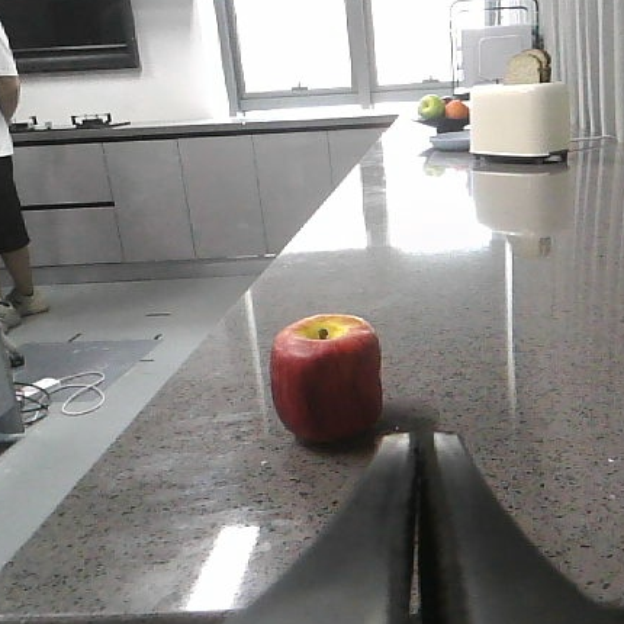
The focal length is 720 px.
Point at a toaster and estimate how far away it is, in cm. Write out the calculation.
Position in the image: (520, 118)
Opposite edges: (470, 123), (567, 118)
Size in pixels = sqrt((567 - 470)^2 + (123 - 118)^2) = 97 px
True size: about 23.2 cm
Depth = focal length * true size / size in pixels = 720 * 23.2 / 97 = 172.2 cm
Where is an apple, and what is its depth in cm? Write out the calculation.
Position in the image: (325, 378)
Opposite edges: (323, 314), (328, 443)
Size in pixels = sqrt((328 - 323)^2 + (443 - 314)^2) = 129 px
True size: about 7.7 cm
Depth = focal length * true size / size in pixels = 720 * 7.7 / 129 = 43.0 cm
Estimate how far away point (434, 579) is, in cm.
9.2
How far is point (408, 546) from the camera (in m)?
0.095
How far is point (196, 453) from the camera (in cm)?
42.0
